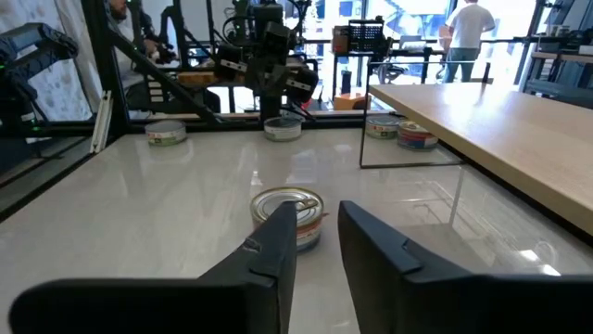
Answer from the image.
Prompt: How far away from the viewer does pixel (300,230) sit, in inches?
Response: Roughly 12.7in.

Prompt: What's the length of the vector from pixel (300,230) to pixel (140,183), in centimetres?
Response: Approximately 31.8cm.

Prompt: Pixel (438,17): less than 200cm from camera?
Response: Nope.

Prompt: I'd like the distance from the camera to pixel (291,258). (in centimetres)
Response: 7.7cm or so.

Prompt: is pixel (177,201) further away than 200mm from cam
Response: Yep.

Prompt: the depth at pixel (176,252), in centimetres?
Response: Approximately 34.2cm.

